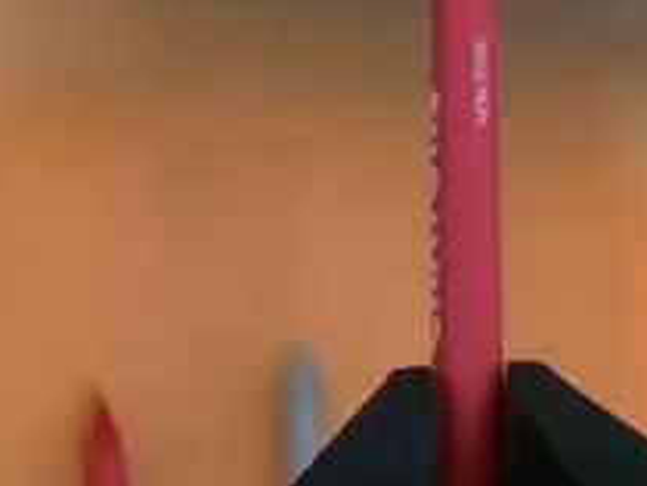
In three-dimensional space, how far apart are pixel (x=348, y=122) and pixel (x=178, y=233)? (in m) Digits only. 0.048
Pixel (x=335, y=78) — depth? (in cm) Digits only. 23.3
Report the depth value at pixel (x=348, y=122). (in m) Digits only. 0.229
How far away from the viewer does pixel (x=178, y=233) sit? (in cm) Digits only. 20.9
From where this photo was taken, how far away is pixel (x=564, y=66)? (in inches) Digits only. 9.8
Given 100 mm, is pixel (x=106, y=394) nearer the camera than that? no
